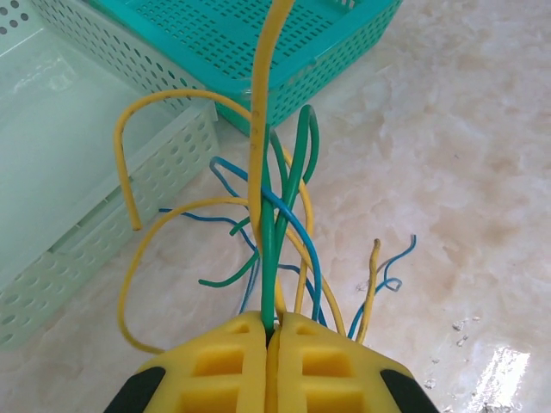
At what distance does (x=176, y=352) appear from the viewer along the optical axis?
7.0cm

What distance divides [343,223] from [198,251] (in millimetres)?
123

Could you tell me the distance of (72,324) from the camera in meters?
0.262

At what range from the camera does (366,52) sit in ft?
1.218

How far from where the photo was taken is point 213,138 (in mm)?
298

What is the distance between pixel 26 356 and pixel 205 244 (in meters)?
0.157

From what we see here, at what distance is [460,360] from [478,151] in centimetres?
18.5

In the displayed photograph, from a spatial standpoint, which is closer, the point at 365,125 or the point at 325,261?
the point at 325,261

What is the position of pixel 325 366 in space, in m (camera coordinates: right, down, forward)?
(0.012, 0.034, 0.073)

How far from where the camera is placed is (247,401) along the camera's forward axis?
55mm

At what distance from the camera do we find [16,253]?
289 millimetres

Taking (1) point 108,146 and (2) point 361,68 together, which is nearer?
(1) point 108,146

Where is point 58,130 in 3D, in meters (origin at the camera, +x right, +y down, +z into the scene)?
(-0.217, -0.082, 0.346)

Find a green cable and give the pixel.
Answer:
(269, 249)

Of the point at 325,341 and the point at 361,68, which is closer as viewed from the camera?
the point at 325,341

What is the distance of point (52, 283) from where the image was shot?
0.240 metres

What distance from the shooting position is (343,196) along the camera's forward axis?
11.66 inches

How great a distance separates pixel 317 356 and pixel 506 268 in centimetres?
25.6
